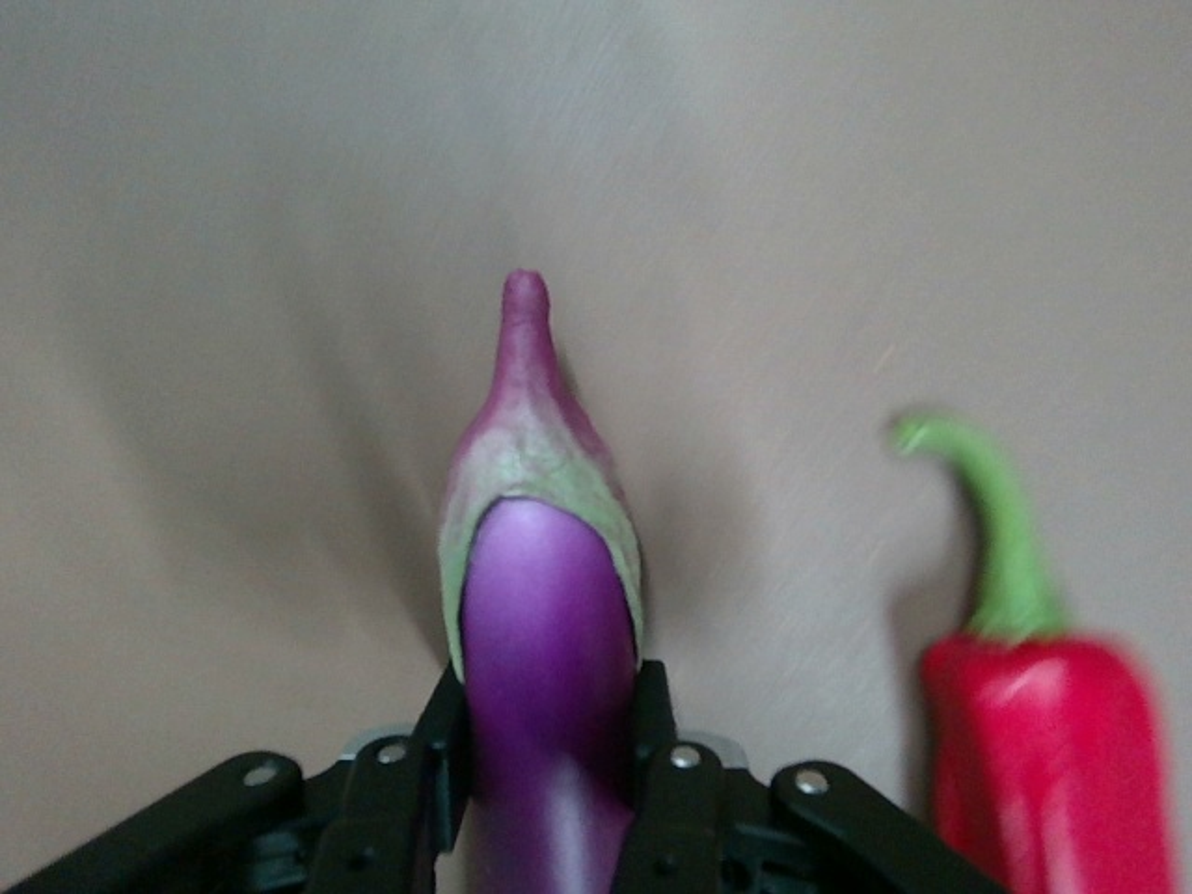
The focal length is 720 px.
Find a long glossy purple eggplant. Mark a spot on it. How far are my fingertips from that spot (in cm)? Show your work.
Where the fingertips would meet: pixel (556, 727), depth ≈ 16.4 cm
Long glossy purple eggplant: pixel (541, 563), depth ≈ 12.1 cm
Ahead = object depth - fingertip depth = 12.1 - 16.4 = -4.3 cm
Right of the fingertips ≈ 0.0 cm
Down from the fingertips ≈ -4.4 cm
Total distance = √(ahead² + right² + down²) = √((-4.3)² + 0.0² + (-4.4)²) = 6.2 cm
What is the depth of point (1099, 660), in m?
0.141
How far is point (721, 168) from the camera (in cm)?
15.4
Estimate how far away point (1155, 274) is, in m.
0.153
